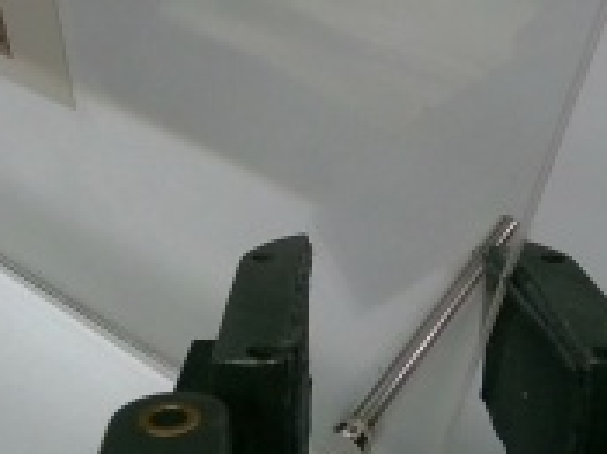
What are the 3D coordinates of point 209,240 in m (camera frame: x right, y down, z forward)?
(-0.021, 0.003, 0.175)

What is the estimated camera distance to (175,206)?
0.597 feet

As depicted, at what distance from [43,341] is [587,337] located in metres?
0.118

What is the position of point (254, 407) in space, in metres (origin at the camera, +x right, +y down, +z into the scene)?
(-0.005, 0.018, 0.075)

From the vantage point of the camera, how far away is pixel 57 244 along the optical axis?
0.582ft

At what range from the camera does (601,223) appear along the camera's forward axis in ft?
0.544

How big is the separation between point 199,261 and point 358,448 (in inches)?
2.43

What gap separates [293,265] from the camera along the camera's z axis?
0.096 meters

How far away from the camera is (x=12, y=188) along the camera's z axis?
0.188 metres

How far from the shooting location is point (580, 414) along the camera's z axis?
0.072m

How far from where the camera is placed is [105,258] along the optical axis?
174 millimetres

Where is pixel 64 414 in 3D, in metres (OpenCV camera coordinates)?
(-0.047, 0.037, 0.149)

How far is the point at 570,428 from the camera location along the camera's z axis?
2.90 inches

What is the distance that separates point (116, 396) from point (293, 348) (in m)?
0.084

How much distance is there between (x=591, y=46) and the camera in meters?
0.197
